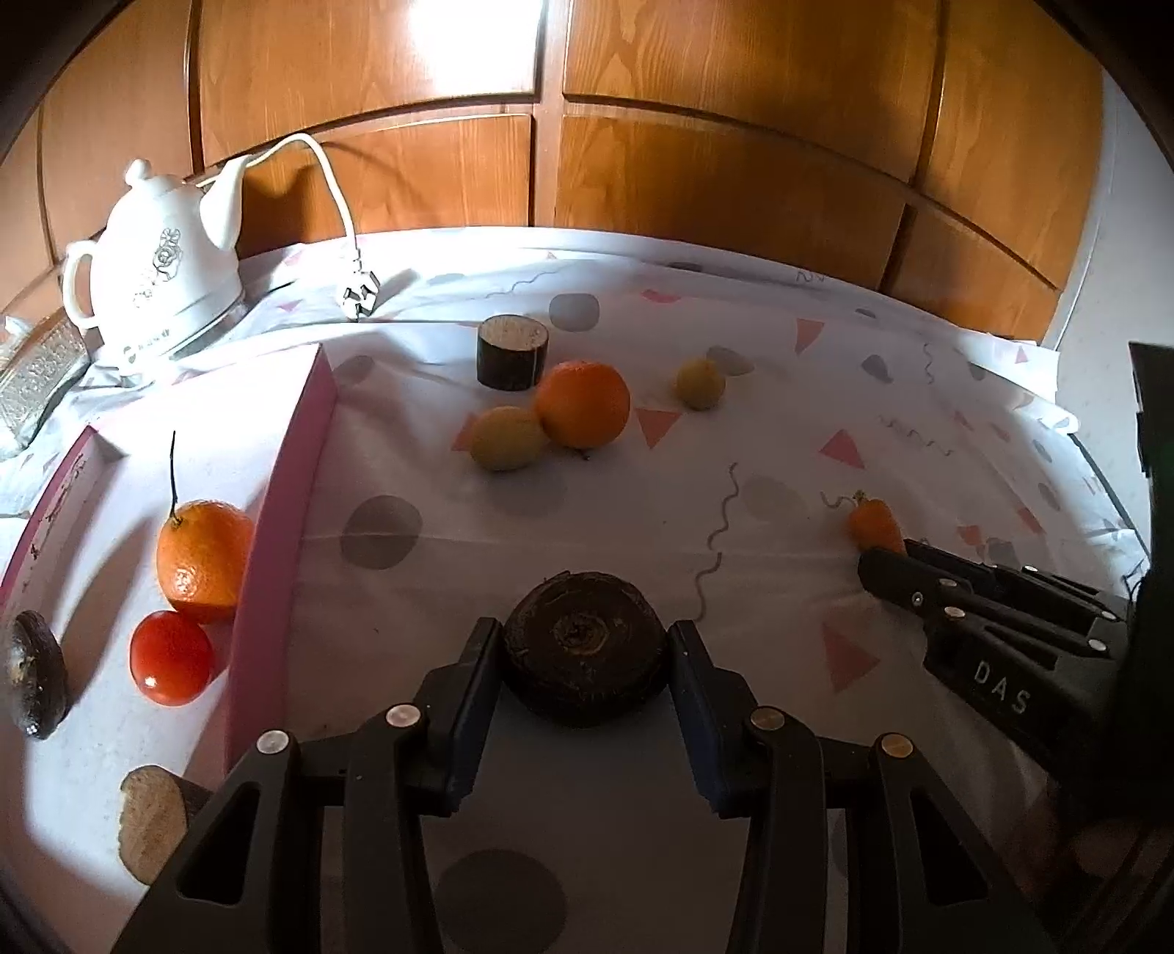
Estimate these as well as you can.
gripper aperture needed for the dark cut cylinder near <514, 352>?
~3.4 centimeters.
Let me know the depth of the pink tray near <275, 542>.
~11.5 centimeters.
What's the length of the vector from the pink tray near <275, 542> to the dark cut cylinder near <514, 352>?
~13.3 centimeters.
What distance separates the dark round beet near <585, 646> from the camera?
~10.7 centimeters.
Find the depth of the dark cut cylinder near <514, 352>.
~19.7 centimeters.
